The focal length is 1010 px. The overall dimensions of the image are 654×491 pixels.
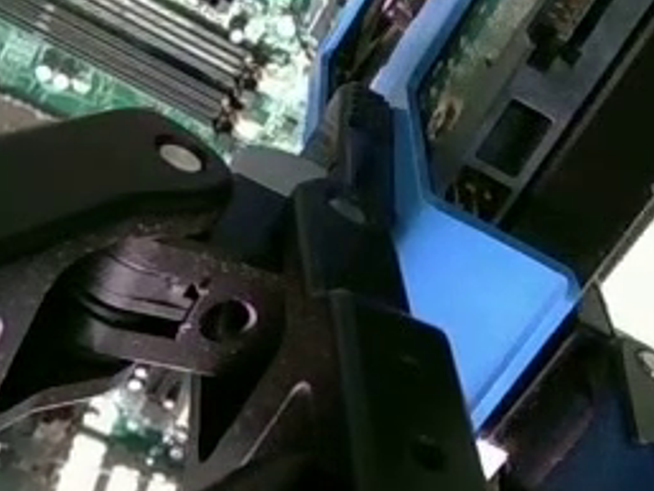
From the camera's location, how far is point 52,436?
476mm

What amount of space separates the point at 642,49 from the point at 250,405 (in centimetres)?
6.6

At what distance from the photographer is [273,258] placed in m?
0.117

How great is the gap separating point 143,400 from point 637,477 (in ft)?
1.328

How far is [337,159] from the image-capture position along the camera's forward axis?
142 mm

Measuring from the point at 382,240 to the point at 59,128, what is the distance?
0.038m

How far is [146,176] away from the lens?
106 mm

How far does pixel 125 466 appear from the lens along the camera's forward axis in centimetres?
49.4

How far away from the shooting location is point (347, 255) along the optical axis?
111 mm

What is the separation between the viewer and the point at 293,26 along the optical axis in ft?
1.290

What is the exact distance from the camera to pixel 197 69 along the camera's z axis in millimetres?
403

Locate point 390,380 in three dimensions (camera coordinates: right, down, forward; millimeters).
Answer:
(6, 12, 89)

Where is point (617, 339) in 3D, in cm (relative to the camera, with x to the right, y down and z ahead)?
(3.8, 1.2, 12.9)

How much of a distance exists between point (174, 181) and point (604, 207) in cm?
6.0

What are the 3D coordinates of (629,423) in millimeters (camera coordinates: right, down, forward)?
(34, 20, 111)

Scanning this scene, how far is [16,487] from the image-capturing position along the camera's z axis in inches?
17.59

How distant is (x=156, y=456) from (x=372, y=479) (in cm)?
44.3
